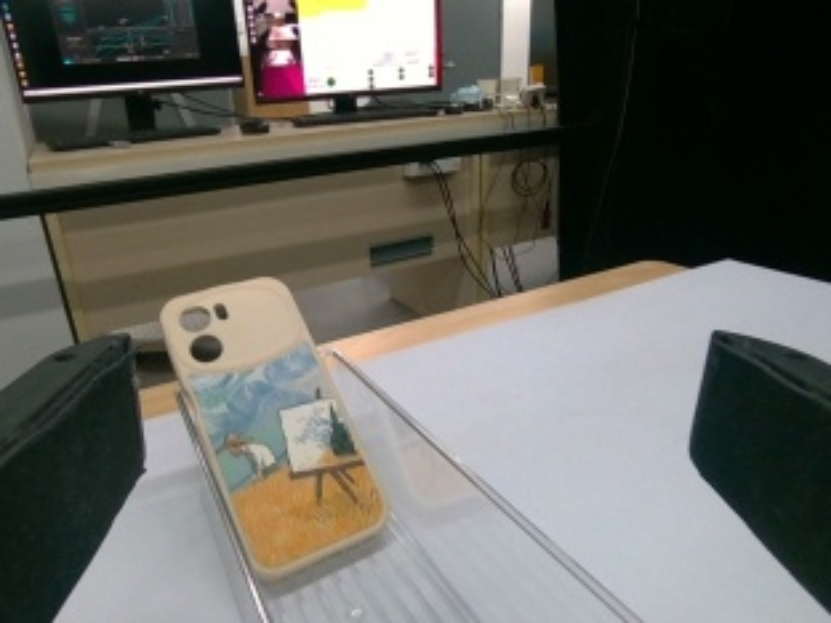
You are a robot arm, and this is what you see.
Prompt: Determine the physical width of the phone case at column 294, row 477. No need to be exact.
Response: 8 cm.

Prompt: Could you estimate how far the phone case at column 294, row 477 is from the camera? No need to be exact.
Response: 30 cm.

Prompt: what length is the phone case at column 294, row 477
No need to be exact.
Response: 17 cm.

